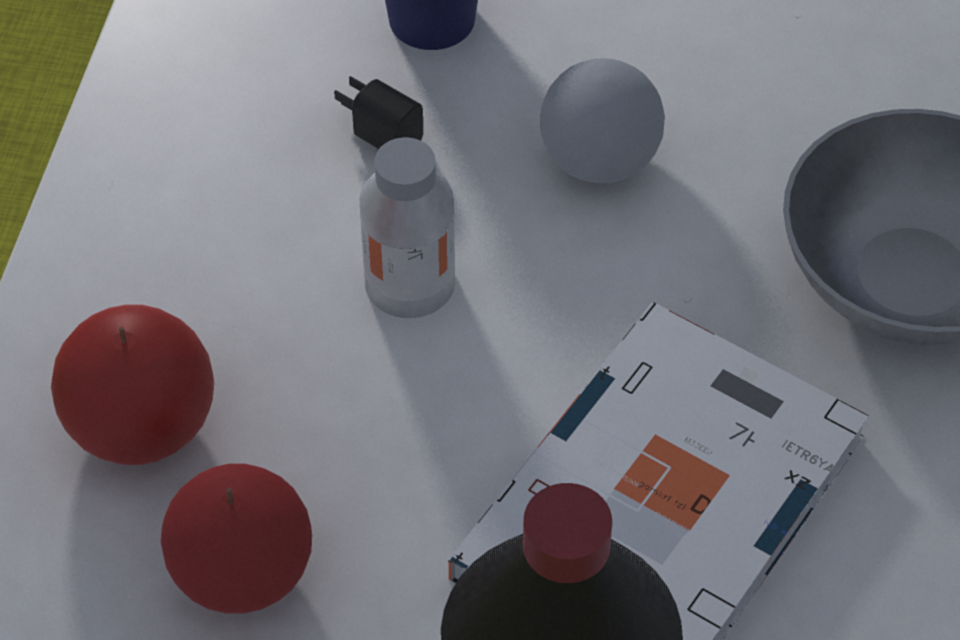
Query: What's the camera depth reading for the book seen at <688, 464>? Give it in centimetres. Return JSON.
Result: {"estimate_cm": 116.1}
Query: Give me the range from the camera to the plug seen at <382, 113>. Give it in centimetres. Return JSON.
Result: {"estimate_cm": 127.7}
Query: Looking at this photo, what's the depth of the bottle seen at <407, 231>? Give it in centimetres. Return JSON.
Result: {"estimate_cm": 118.1}
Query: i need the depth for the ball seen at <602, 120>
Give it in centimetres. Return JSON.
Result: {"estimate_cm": 124.0}
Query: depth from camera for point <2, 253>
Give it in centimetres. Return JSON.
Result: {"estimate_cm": 243.1}
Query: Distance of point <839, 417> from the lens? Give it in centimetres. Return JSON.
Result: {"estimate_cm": 117.7}
